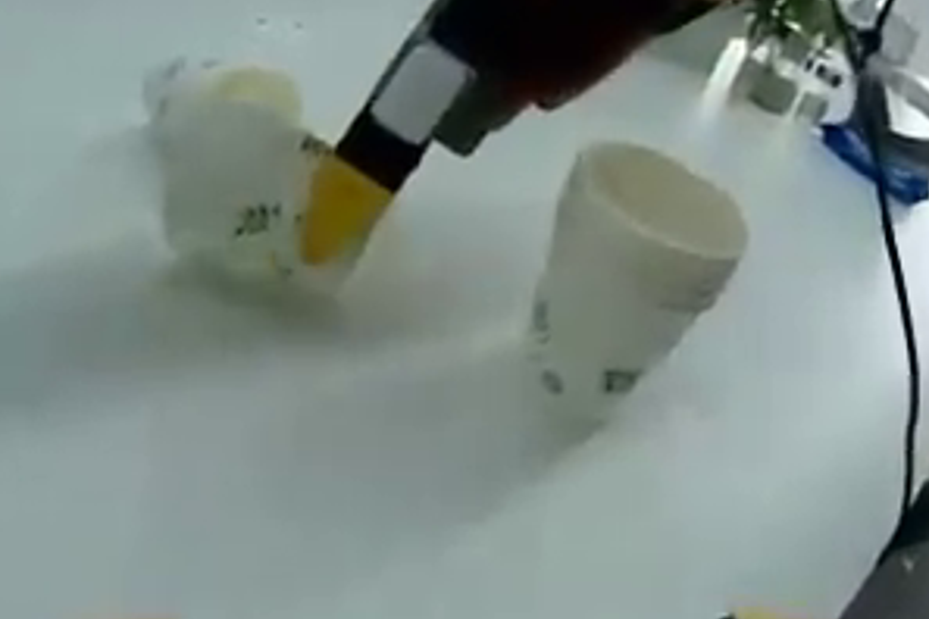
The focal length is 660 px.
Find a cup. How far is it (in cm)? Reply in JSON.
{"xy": [652, 239], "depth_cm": 21.1}
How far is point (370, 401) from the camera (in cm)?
26.9
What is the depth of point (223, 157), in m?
0.257
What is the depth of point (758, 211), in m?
0.525
